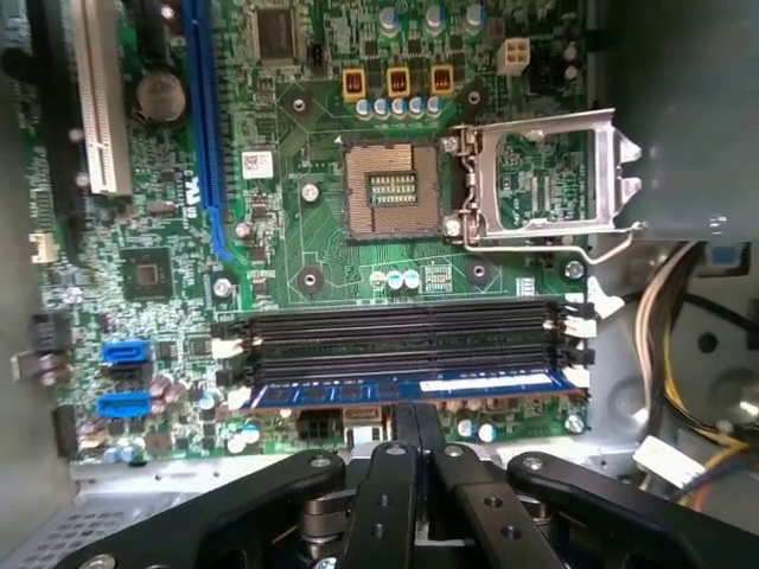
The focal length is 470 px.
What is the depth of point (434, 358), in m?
0.209
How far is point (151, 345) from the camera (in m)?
0.210
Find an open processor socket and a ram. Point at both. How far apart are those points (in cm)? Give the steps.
Open processor socket: pixel (391, 189), depth ≈ 20.4 cm
Ram: pixel (403, 389), depth ≈ 19.5 cm
Offset across the image ≈ 8.5 cm
Depth offset = 20.4 − 19.5 = 0.9 cm
Total distance = √(offset across the image² + depth offset²) = √(8.5² + 0.9²) = 8.5 cm
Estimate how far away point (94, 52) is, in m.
0.187
